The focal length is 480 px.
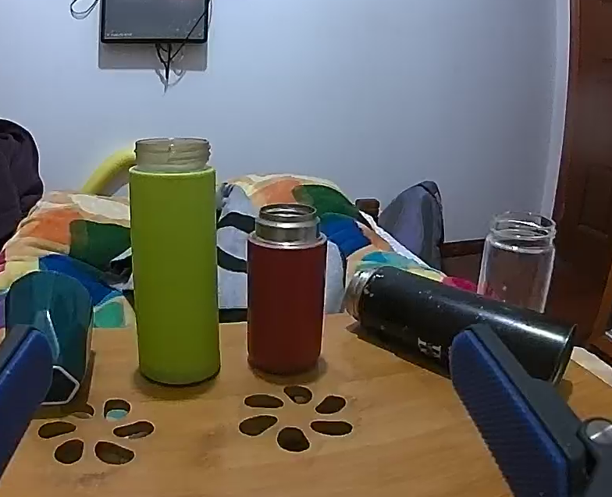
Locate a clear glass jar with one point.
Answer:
(517,258)

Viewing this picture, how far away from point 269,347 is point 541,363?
211 millimetres

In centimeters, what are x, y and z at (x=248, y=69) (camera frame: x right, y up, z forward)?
(-22.3, 71.4, 181.7)

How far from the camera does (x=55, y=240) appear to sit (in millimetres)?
811

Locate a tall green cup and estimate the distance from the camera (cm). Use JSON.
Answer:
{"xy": [173, 262], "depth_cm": 32.8}

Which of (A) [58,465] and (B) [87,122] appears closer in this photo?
(A) [58,465]

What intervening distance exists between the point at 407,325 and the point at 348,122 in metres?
1.740

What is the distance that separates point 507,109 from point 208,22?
1.570 meters

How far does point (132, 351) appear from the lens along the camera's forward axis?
39.5 cm

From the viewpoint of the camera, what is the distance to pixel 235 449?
11.40 inches

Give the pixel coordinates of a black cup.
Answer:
(455, 324)

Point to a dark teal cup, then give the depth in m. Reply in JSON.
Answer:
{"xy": [53, 313], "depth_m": 0.315}

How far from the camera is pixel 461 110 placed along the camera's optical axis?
219.3cm

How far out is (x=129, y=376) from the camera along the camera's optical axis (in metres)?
0.358

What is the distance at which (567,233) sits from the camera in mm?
2417

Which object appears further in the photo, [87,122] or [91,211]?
[87,122]

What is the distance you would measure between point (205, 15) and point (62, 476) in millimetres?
1732

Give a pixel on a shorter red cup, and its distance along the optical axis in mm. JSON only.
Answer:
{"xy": [286, 289], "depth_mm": 356}

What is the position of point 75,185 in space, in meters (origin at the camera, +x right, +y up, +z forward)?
(-0.923, 0.241, 1.755)

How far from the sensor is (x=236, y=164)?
1942 millimetres

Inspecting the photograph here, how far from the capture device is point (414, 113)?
211.8 centimetres

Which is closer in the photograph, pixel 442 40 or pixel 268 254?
pixel 268 254
